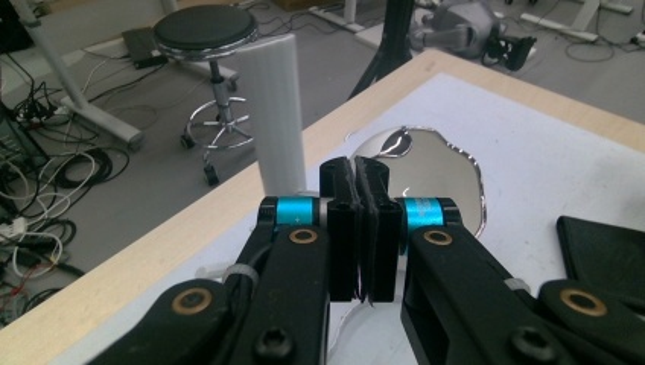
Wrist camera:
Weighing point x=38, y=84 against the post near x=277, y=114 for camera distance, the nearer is the post near x=277, y=114.
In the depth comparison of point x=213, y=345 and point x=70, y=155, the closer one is point x=213, y=345.
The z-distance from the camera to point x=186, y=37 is 95.0 cm.
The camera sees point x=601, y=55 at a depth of 194.6 cm.
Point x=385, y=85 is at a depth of 59.5 cm.
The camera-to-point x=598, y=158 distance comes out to 45.1 cm.
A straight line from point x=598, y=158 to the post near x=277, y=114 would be 51.5 cm long.
